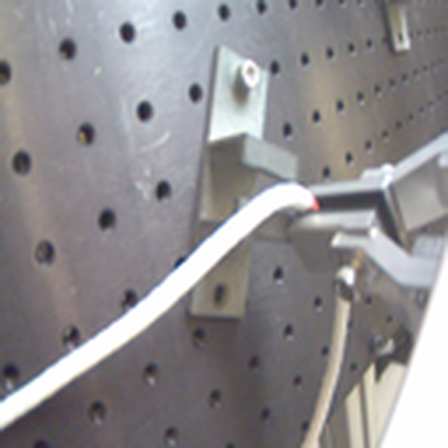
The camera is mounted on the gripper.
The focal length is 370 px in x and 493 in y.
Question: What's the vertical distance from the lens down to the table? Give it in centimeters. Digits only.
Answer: 13

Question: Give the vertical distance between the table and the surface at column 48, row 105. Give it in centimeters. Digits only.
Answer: 0

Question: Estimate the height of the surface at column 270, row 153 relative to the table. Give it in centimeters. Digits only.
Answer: 3

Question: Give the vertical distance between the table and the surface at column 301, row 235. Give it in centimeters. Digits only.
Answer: 4

